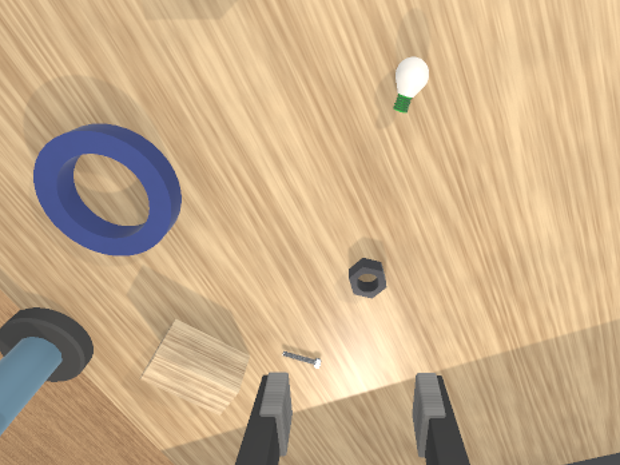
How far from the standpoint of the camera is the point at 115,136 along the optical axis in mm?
342

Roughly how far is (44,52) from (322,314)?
0.322 m

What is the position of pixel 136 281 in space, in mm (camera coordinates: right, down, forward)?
(-171, 49, 435)

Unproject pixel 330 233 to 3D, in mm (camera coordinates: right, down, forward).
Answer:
(20, 1, 388)

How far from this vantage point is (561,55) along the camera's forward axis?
0.988ft

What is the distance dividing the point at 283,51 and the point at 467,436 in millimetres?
475

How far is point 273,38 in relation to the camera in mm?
318

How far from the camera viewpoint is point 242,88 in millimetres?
338

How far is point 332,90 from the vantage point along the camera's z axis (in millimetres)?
331

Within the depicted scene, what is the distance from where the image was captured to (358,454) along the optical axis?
0.532 meters

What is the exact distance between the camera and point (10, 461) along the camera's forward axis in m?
1.966

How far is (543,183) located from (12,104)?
0.443 meters

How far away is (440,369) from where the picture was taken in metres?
0.453
